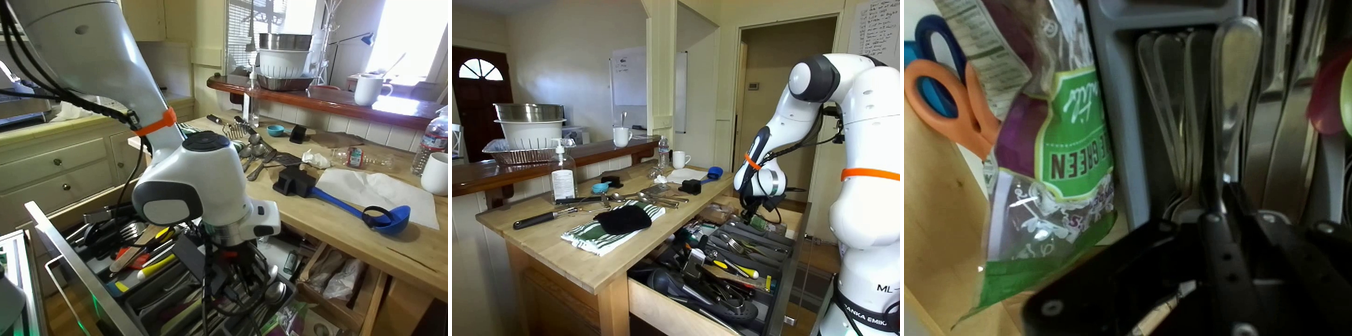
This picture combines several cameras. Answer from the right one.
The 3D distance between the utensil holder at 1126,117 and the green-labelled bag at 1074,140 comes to 2.1 in.
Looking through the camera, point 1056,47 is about 5.6 in away.
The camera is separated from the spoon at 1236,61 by 5.6 in.
